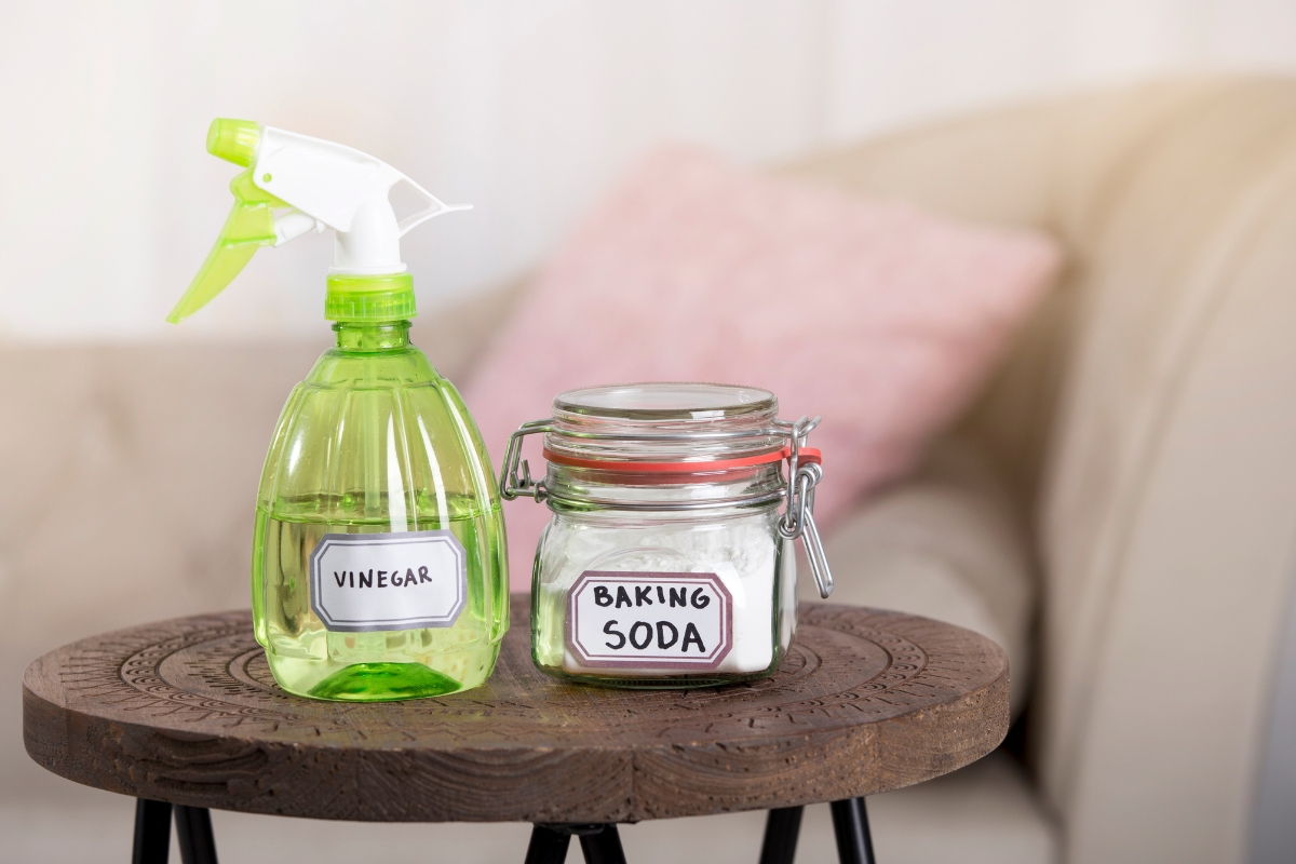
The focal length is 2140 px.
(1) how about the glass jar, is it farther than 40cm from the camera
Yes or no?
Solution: Yes.
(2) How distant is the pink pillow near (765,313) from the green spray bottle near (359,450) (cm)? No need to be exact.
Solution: 63cm.
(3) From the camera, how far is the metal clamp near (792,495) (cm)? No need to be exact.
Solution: 81cm.
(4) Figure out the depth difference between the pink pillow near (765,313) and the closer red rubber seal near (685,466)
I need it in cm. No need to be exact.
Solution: 60cm.
